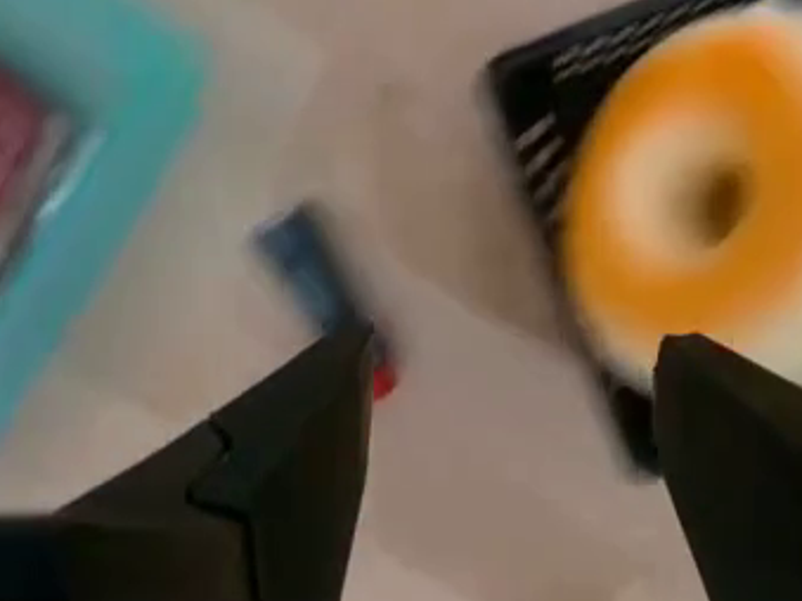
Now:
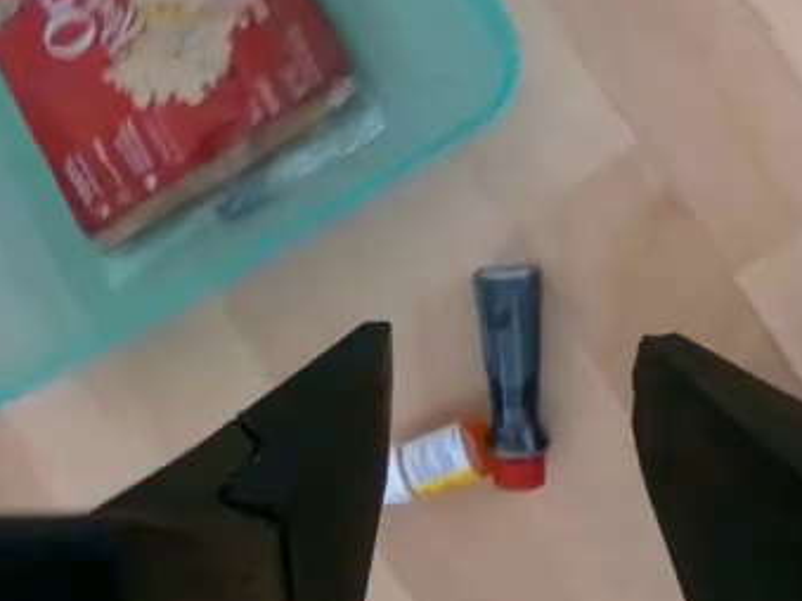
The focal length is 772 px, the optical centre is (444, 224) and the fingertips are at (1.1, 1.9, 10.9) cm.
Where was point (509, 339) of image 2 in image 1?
[303, 278]
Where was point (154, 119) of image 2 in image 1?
out of view
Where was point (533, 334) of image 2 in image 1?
[324, 263]
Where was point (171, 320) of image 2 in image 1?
[22, 398]
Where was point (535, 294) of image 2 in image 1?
[308, 228]
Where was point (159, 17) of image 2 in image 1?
out of view
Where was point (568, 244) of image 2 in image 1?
[326, 166]
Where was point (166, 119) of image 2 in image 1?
out of view
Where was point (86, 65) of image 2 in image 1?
out of view
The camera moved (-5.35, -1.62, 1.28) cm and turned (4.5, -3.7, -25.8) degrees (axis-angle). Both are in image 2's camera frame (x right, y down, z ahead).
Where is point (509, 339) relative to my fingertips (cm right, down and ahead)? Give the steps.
Match in image 1: (303, 278)
Lens distortion: small
Corrected for the turn = (303, 278) rotated by (-4.5, 3.7, 25.8) degrees = (329, 281)
Shift in x = 329 - 509 = -180 px
Pixels from centre = 329 - 444 = -115 px
Depth = (focal length × move right - pixels from centre × move ahead) / shift = (772 × (-5.35) - (-115) × 1.28) / (-180) = (-4130.2 - (-147.2)) / (-180) = -3983 / (-180) = 22.1 cm
Right of the camera = (x - centre x) × depth / focal length = (509 - 444) × 22.1 / 772 = 1.9 cm
Down from the camera = (y - centre y) × depth / focal length = (339 - 224) × 22.1 / 772 = 3.3 cm
From the fingertips = (right, down, depth) - fingertips = (1.9, 3.3, 22.1) - (1.1, 1.9, 10.9) = (0.8, 1.4, 11.2) cm
Would closing now pinch that exact spot? no
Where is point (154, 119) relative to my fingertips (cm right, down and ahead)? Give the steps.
Match in image 1: out of view, so can't triangulate
Estimated depth ≈ 24.0 cm
Right of the camera = (x - centre x) × depth / focal length = (154 - 444) × 24.0 / 772 = -9.0 cm
Down from the camera = (y - centre y) × depth / focal length = (119 - 224) × 24.0 / 772 = -3.3 cm
From the fingertips = (right, down, depth) - fingertips = (-9.0, -3.3, 24.0) - (1.1, 1.9, 10.9) = (-10.1, -5.2, 13.1) cm
Would closing now pinch that exact spot? no
